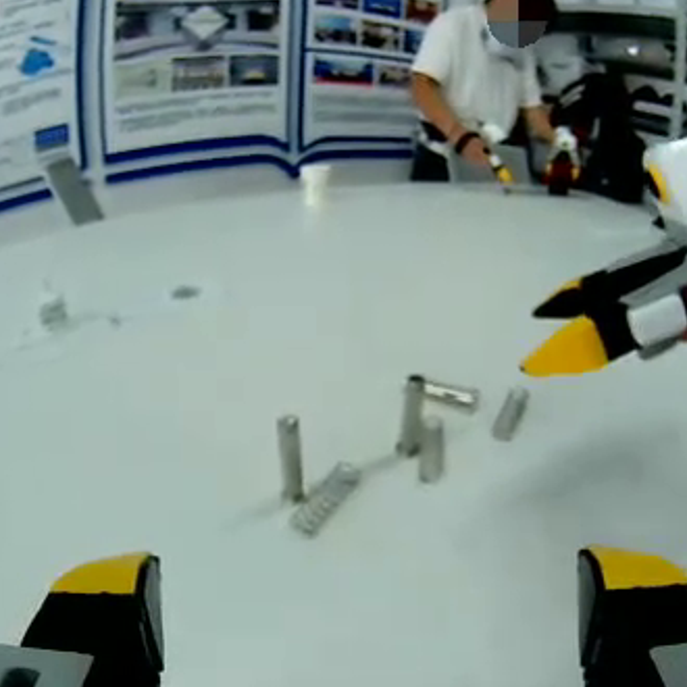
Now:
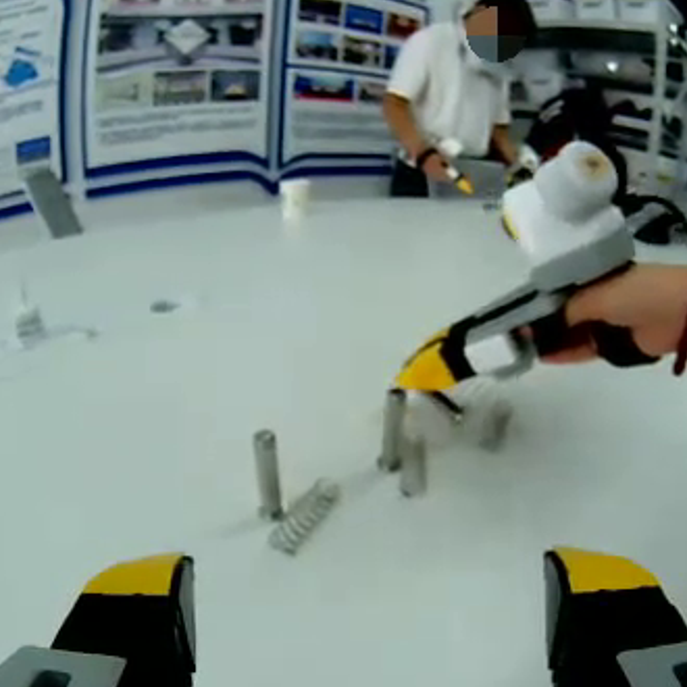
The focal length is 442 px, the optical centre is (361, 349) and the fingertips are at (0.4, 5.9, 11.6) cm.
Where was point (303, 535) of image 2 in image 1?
[323, 517]
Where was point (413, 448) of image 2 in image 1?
[431, 434]
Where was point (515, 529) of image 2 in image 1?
[530, 518]
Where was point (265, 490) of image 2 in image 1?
[287, 473]
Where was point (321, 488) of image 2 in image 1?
[341, 472]
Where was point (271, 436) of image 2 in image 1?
[295, 420]
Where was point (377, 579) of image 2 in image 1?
[394, 563]
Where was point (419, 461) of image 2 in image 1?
[437, 446]
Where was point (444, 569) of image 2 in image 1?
[460, 554]
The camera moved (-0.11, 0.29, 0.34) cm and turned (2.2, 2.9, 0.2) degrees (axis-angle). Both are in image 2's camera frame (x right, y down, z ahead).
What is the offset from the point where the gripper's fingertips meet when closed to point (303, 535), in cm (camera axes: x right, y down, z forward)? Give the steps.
Match in image 1: (323, 517)
Lens distortion: small
Corrected for the turn = (323, 517) rotated by (-2.2, -2.9, -0.2) degrees = (300, 538)
Disparity in x = 300 - 303 = -3 px, too small to triangulate
Estimated depth: about 23.0 cm
Right of the camera: about -3.2 cm
Down from the camera: about 10.4 cm
From the fingertips = (right, down, depth) - fingertips = (-3.2, 10.4, 23.0) - (0.4, 5.9, 11.6) = (-3.6, 4.5, 11.4) cm
Between the fingers? no
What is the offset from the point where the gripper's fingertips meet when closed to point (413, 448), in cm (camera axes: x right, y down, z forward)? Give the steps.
Match in image 1: (431, 434)
Lens distortion: small
Corrected for the turn = (431, 434) rotated by (-2.2, -2.9, -0.2) degrees = (409, 451)
Disparity in x = 409 - 413 = -4 px, too small to triangulate
Estimated depth: about 28.8 cm
Right of the camera = (x - centre x) * depth / focal length = (413 - 361) * 28.8 / 442 = 3.4 cm
Down from the camera = (y - centre y) * depth / focal length = (448 - 349) * 28.8 / 442 = 6.5 cm
From the fingertips = (right, down, depth) - fingertips = (3.4, 6.5, 28.8) - (0.4, 5.9, 11.6) = (3.0, 0.6, 17.2) cm
Between the fingers? no
